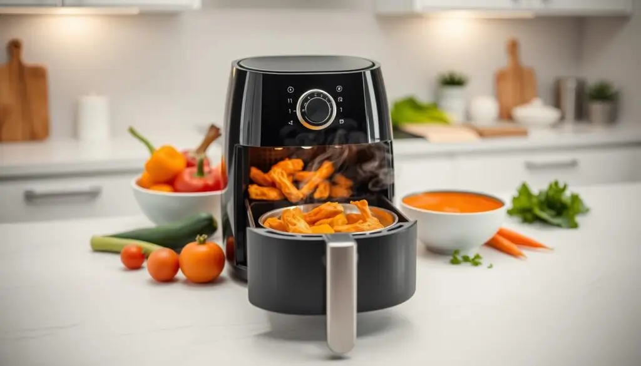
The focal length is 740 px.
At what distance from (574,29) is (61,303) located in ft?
10.6

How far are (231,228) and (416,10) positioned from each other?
6.58 feet

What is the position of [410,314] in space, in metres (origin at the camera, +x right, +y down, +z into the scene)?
(0.13, 0.18, 1.03)

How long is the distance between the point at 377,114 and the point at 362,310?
34 cm

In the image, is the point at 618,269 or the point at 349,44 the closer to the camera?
the point at 618,269

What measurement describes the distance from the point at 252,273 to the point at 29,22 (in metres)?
2.39

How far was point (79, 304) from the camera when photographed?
3.52ft

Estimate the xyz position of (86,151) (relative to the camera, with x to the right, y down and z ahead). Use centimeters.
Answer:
(-87, -12, 273)

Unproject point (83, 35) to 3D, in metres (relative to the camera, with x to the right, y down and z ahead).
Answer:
(-0.97, -0.61, 3.02)

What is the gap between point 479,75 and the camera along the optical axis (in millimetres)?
3559

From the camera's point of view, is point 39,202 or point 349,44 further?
point 349,44

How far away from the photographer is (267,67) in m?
1.14

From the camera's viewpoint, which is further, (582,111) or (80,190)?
(582,111)

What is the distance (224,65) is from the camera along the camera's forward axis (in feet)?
10.5

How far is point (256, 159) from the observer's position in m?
1.20

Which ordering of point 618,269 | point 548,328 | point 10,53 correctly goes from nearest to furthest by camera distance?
point 548,328 → point 618,269 → point 10,53

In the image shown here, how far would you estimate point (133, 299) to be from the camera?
1091mm

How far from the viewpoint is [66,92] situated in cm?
304

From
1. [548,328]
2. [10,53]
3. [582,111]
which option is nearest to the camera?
[548,328]

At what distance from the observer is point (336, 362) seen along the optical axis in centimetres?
88

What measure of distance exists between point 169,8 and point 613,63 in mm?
2065

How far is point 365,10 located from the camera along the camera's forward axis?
331 centimetres

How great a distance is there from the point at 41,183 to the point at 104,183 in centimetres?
21
